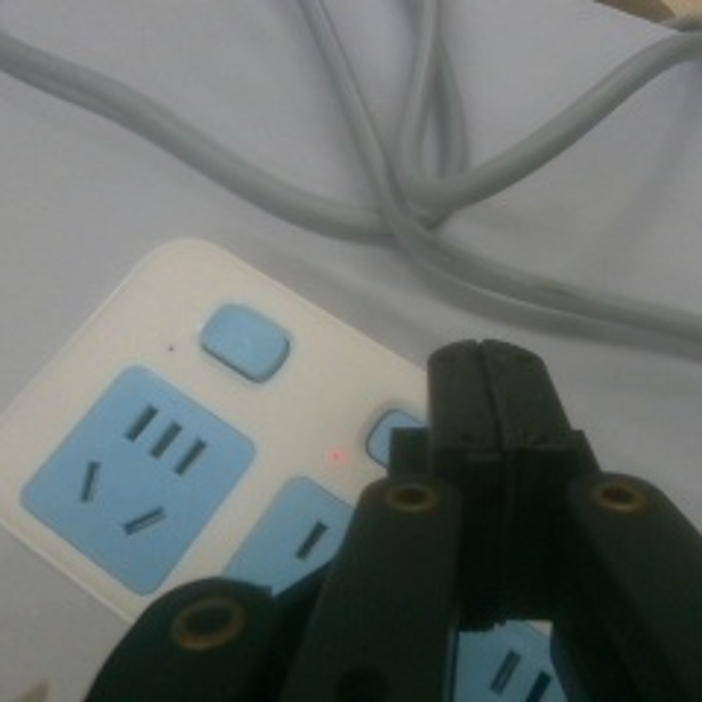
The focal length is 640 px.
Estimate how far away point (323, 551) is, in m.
0.119
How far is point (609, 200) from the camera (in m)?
0.185
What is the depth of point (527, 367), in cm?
10.3
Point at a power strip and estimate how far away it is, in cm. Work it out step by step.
Position in the image: (176, 460)
Edge pixels: (89, 587), (303, 302)
Span in pixels = √((303 - 89)² + (587 - 302)²) = 356 px
Actual span ≈ 6.8 cm
Depth = focal length · actual span / span in pixels = 640 · 6.8 / 356 = 12.2 cm
